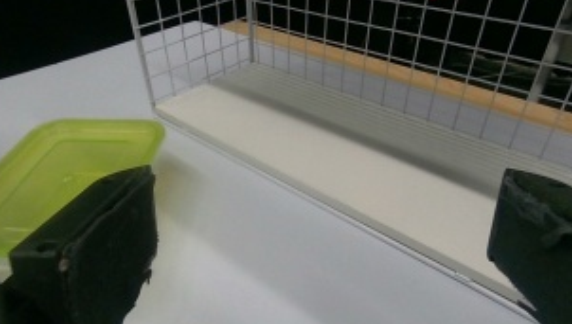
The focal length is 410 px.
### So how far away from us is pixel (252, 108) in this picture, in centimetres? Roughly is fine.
43 cm

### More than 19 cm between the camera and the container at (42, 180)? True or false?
true

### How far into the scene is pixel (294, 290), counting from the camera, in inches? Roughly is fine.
10 in

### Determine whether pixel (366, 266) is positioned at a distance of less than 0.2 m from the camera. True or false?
false

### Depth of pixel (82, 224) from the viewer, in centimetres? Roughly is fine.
7 cm

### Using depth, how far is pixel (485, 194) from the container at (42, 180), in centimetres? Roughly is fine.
34 cm

